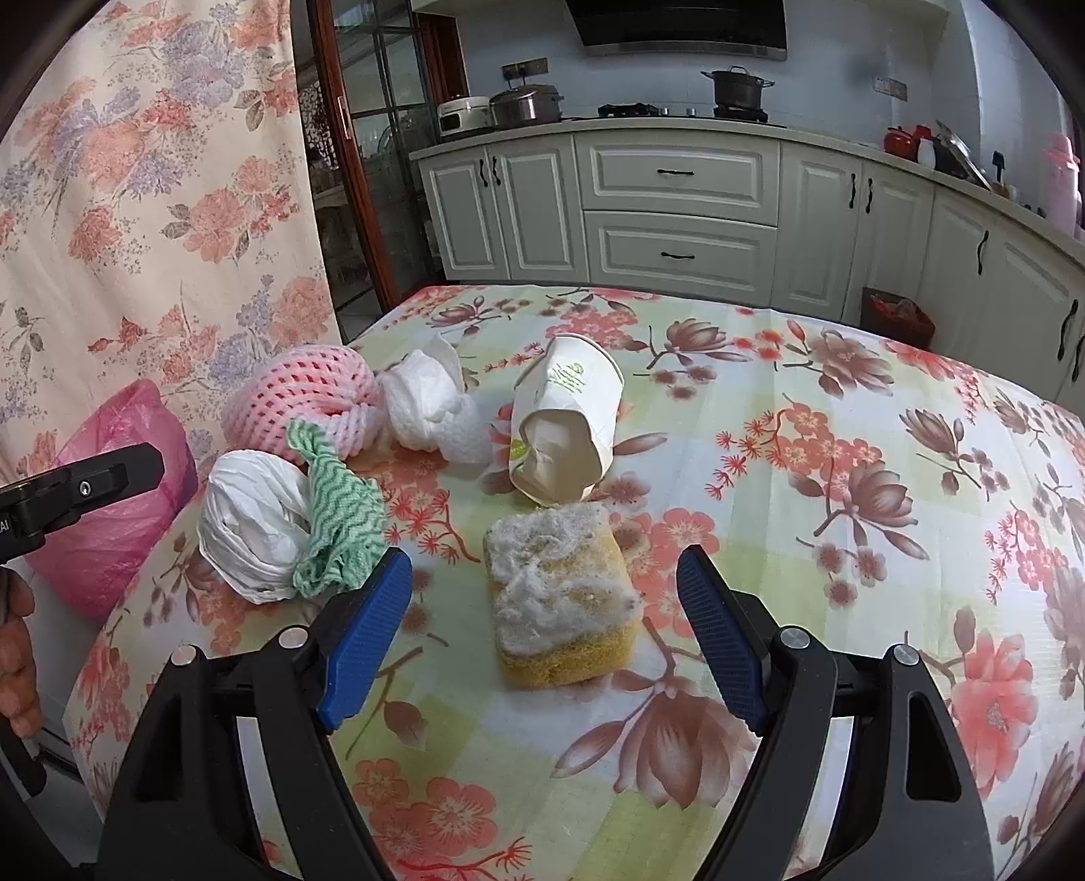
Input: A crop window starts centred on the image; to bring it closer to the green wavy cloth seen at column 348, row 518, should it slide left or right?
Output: left
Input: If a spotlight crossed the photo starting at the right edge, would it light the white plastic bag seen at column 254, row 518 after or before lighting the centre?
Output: after
